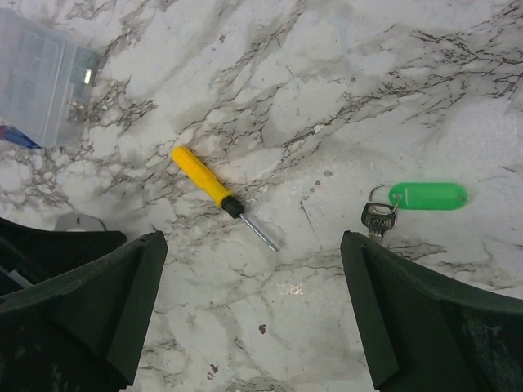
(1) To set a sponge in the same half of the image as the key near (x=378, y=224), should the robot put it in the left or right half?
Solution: right
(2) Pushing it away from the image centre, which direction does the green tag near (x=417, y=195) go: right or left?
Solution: right
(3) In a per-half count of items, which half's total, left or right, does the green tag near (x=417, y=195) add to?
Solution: right
